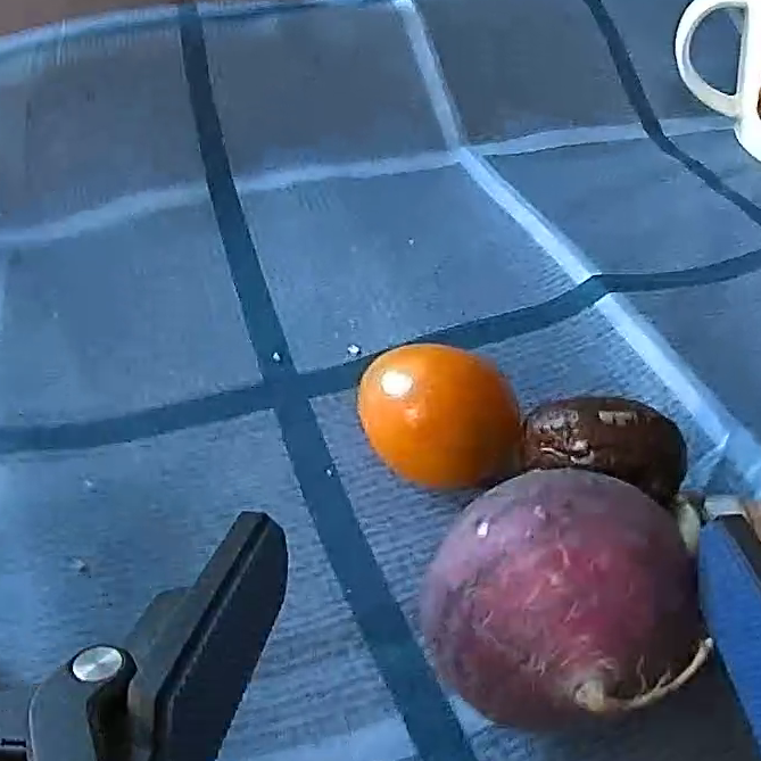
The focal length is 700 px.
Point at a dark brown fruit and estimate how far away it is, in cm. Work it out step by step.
Location: (602, 444)
Edges: (524, 419), (687, 463)
Size in the image = sqrt((687 - 524)^2 + (463 - 419)^2) = 169 px
Actual size ≈ 3.7 cm
Distance from the camera = focal length * actual size / size in the image = 700 * 3.7 / 169 = 15.3 cm
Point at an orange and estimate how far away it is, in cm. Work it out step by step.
Location: (437, 415)
Edges: (373, 452), (510, 383)
Size in the image = sqrt((510 - 373)^2 + (452 - 383)^2) = 153 px
Actual size ≈ 3.6 cm
Distance from the camera = focal length * actual size / size in the image = 700 * 3.6 / 153 = 16.5 cm
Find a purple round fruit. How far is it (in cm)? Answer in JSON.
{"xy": [562, 609], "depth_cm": 10.4}
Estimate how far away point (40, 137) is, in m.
0.243
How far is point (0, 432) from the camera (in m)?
0.164
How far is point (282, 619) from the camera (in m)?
0.142
